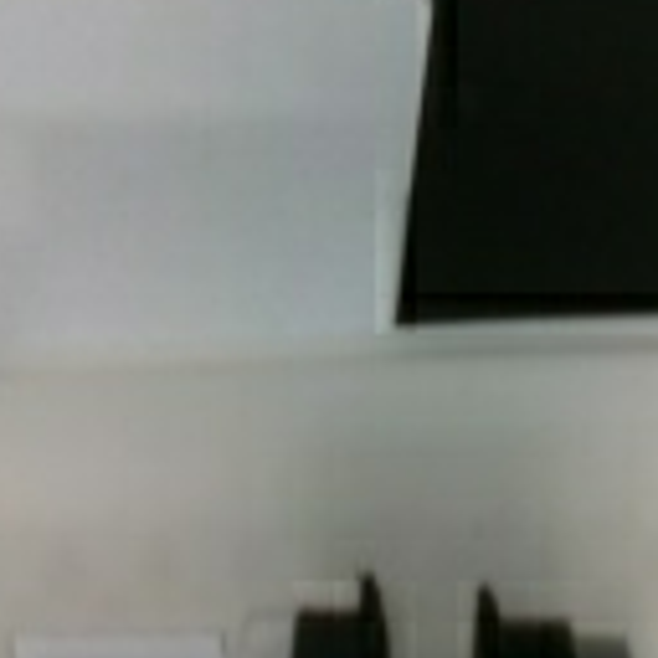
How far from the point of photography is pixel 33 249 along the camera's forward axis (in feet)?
0.360

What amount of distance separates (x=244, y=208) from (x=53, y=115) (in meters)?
0.026

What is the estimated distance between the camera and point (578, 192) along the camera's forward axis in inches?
3.75

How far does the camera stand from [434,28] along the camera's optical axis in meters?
0.096

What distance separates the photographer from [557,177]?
9.6 cm

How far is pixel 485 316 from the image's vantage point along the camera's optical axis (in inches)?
3.93

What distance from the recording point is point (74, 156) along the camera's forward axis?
10.7 centimetres

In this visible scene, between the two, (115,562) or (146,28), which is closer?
(115,562)

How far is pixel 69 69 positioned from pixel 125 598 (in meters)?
0.043

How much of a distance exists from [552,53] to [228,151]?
4.0 cm

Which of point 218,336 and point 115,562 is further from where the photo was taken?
point 218,336

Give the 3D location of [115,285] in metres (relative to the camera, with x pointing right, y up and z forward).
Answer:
(-0.028, 0.003, 0.108)

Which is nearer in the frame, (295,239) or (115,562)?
(115,562)

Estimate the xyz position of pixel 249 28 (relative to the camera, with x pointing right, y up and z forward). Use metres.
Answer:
(-0.010, 0.021, 0.100)

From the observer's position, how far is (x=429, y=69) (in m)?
0.097

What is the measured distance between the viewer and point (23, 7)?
106mm

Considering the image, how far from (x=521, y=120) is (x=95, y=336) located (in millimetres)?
57

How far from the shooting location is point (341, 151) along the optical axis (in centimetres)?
10.0

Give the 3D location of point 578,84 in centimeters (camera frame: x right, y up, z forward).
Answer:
(2.9, 1.6, 9.4)
